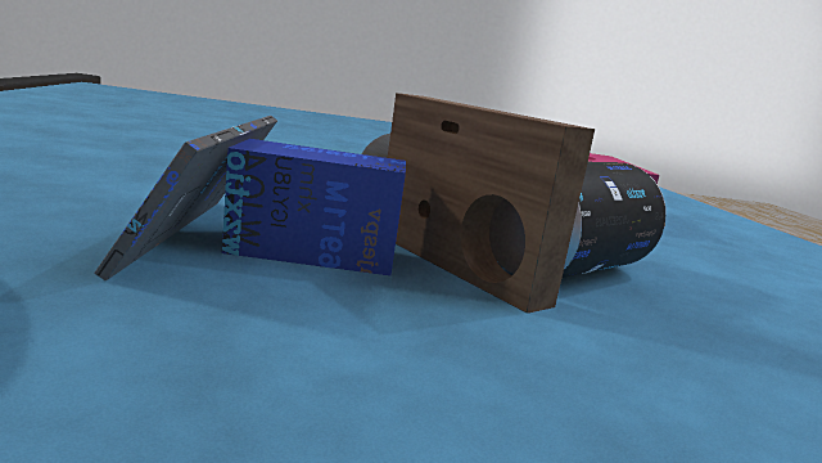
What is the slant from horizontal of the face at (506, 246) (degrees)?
90

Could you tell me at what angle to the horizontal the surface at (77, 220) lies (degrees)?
0

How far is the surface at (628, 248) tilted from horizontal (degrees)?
71

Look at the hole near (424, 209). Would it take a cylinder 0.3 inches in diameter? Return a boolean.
true

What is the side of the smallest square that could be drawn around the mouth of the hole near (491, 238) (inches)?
2.0

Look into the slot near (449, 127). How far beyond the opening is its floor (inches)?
0.3

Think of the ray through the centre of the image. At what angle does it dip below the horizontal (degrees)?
15

